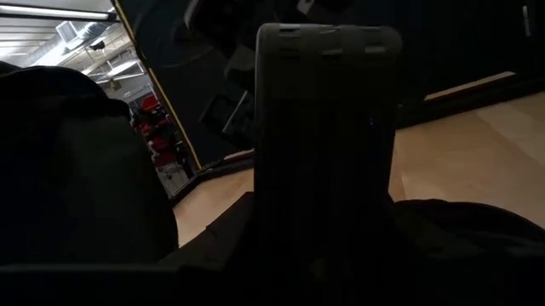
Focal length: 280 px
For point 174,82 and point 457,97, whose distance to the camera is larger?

Point 174,82.

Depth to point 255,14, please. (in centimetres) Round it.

24 cm.

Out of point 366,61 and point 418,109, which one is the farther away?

Point 418,109.

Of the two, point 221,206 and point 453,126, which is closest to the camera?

Point 453,126.

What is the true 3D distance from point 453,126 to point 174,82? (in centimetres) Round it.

129 cm.

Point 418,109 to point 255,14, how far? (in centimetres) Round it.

40 cm.

